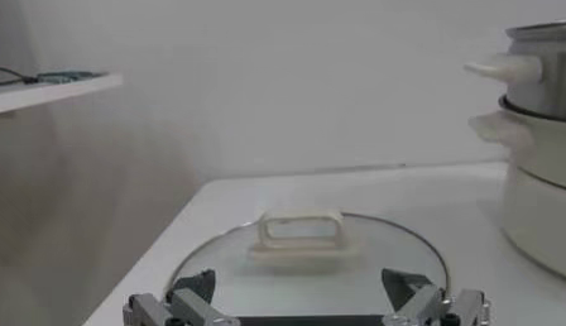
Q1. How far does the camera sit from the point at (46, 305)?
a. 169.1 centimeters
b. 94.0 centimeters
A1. b

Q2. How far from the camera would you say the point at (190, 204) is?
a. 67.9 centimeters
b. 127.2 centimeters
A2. a

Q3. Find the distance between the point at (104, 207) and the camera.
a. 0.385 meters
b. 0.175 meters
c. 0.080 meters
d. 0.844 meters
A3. d

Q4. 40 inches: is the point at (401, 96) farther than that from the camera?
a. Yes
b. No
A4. b

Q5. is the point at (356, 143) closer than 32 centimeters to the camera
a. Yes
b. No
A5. b

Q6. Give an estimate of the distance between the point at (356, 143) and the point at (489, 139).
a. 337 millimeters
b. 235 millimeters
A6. a

